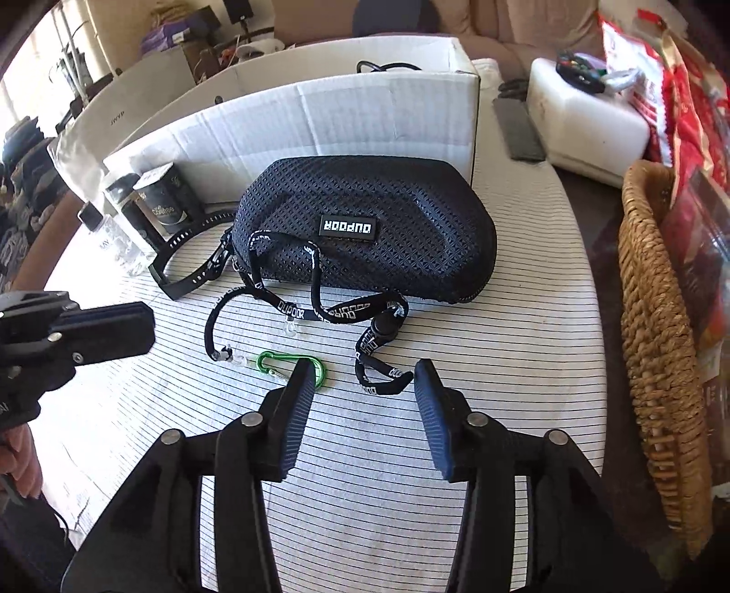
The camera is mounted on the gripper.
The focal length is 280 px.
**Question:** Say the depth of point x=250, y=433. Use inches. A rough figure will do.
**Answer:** 3 in

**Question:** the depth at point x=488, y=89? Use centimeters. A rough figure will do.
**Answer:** 34 cm

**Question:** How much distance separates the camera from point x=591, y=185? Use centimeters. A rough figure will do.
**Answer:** 21 cm

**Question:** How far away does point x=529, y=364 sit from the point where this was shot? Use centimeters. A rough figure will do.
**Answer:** 14 cm

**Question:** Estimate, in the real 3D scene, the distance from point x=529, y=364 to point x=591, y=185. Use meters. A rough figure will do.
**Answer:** 0.23 m

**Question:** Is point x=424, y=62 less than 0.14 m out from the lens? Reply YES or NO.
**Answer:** NO

